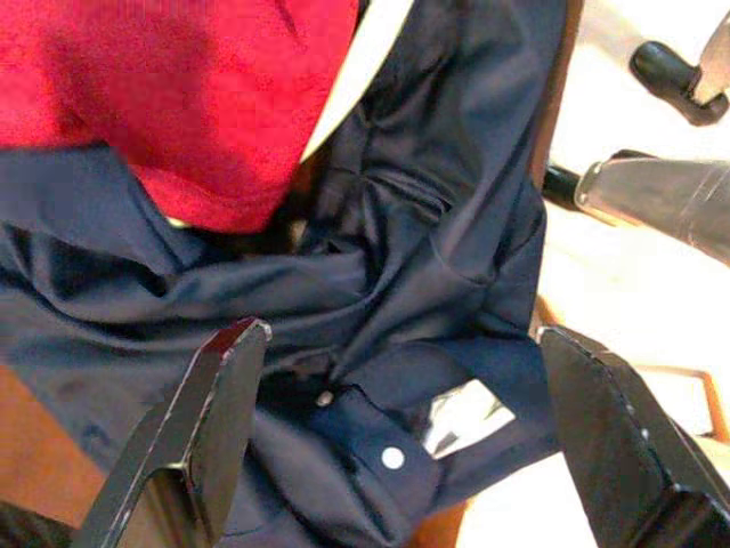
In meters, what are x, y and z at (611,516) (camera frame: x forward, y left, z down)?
(0.078, -0.041, 0.041)

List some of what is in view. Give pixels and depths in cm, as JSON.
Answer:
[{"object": "navy shirt", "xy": [435, 250], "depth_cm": 21.2}]

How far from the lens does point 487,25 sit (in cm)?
19.5

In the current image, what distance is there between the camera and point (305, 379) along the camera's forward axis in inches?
10.05

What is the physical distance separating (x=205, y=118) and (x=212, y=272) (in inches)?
2.82

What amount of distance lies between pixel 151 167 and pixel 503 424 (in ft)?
0.690

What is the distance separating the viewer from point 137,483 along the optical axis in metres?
0.063

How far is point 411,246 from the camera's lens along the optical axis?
221mm

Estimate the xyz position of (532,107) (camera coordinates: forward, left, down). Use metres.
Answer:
(0.201, -0.071, -0.071)

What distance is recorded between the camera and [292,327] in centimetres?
22.6

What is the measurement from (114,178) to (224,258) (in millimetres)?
63

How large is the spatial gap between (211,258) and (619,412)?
0.563 feet

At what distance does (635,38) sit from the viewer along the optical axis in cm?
79.2

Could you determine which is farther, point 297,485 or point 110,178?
point 297,485

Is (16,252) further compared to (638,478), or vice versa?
(16,252)

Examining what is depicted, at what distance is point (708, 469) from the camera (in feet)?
0.218

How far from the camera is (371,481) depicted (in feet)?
0.750

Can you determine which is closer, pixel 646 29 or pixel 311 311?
pixel 311 311
